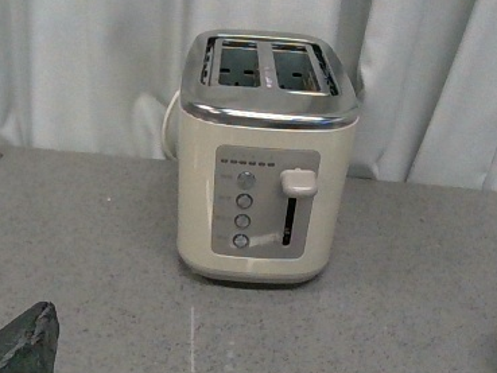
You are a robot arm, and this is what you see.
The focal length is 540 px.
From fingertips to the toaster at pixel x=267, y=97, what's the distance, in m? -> 0.352 m
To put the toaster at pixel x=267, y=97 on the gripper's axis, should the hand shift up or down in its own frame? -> down
